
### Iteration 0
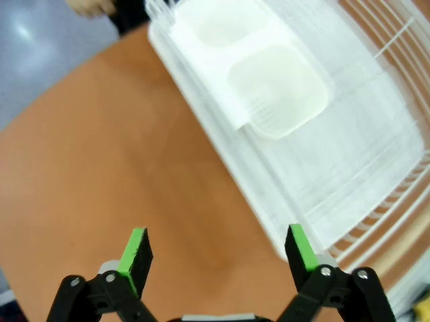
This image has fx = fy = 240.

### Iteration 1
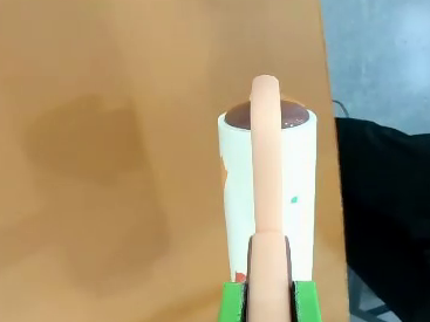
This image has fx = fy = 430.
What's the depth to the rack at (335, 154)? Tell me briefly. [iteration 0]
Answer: Around 0.318 meters.
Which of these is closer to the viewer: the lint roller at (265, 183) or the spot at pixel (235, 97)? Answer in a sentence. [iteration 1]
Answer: It's the lint roller at (265, 183).
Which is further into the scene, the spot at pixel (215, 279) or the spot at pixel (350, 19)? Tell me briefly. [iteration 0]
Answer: The spot at pixel (350, 19), I'd say.
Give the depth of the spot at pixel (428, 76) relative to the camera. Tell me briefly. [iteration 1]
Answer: Somewhere near 1.345 meters.
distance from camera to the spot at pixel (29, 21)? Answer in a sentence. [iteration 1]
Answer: It's roughly 0.236 meters from the lens.
